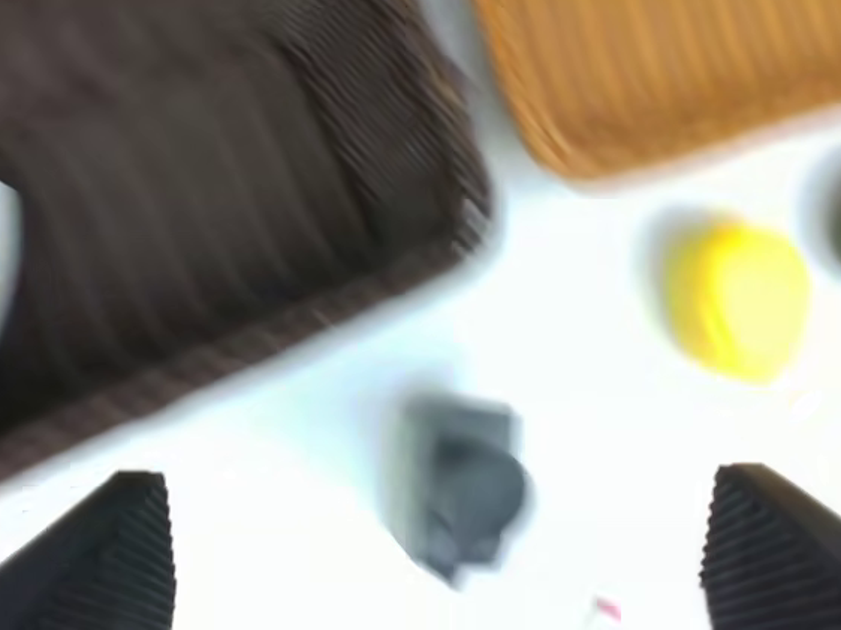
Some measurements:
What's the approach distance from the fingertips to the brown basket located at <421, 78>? about 26.3 centimetres
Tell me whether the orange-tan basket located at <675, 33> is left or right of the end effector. right
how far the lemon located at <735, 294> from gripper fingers about 32.6 centimetres
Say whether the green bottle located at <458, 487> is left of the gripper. no
